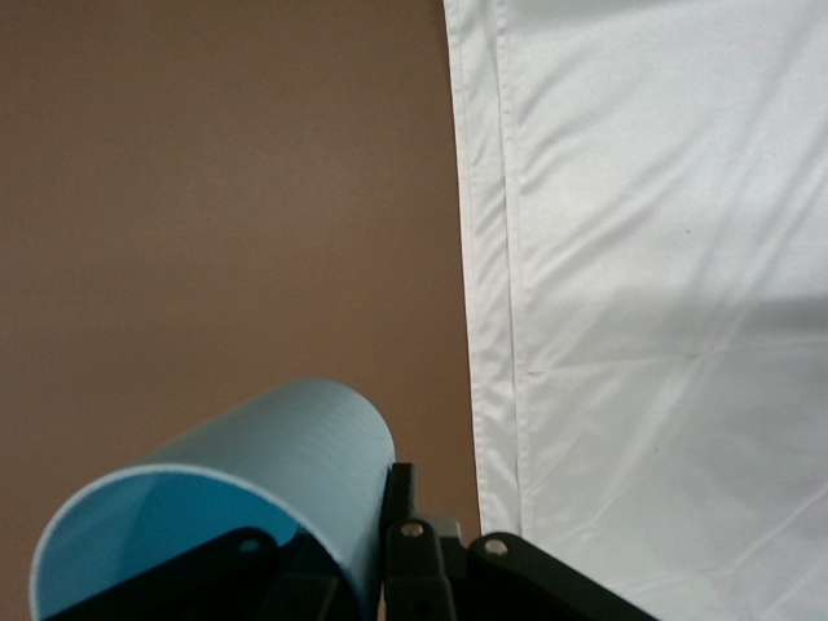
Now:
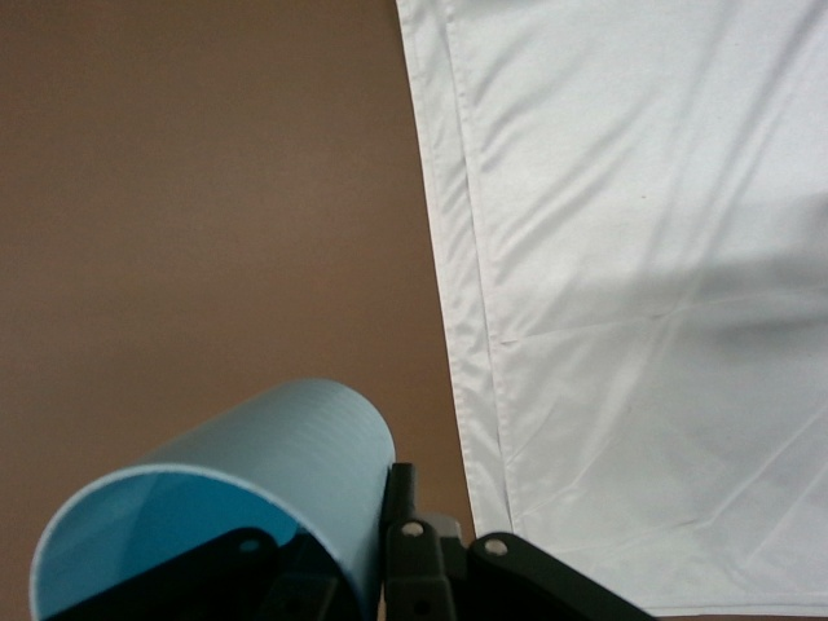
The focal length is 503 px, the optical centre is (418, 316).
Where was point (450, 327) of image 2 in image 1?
[475, 353]
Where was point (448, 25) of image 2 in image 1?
[498, 38]
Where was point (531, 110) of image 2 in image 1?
[578, 133]
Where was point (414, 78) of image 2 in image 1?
[457, 91]
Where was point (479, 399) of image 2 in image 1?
[499, 428]
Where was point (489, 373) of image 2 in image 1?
[512, 403]
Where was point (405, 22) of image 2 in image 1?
[453, 32]
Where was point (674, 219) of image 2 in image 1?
[719, 257]
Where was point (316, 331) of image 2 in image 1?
[333, 347]
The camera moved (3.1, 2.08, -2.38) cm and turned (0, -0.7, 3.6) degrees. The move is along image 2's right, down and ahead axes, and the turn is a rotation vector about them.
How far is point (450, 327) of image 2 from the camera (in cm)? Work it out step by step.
Same point in image 1: (475, 353)
Lens distortion: small
Without the rotation = (475, 353) rotated by (0, 0.7, -3.6) degrees = (483, 349)
Shift in x = 483 - 450 = 33 px
Pixels from centre = 483 - 418 = 65 px
Depth = (focal length · move right - pixels from centre · move ahead) / shift = (503 · 3.1 - 65 · (-2.38)) / 33 = (1559.3 - (-154.7)) / 33 = 1714 / 33 = 51.9 cm
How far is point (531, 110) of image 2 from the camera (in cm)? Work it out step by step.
Same point in image 1: (578, 133)
Lens distortion: small
Without the rotation = (578, 133) rotated by (0, 0.7, -3.6) degrees = (573, 122)
Shift in x = 573 - 531 = 42 px
Pixels from centre = 573 - 418 = 155 px
Depth = (focal length · move right - pixels from centre · move ahead) / shift = (503 · 3.1 - 155 · (-2.38)) / 42 = (1559.3 - (-368.9)) / 42 = 1928.2 / 42 = 45.9 cm
